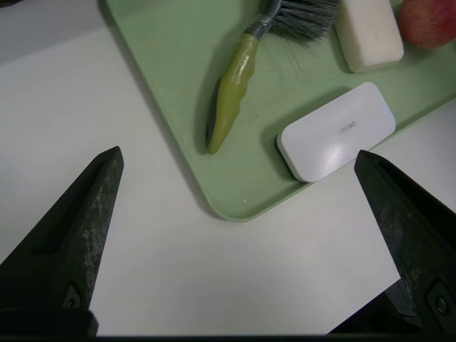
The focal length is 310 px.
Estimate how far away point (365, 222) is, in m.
0.336
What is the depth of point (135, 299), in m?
0.273
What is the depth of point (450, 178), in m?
0.370
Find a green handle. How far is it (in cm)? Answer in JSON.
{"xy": [239, 72], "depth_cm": 28.6}
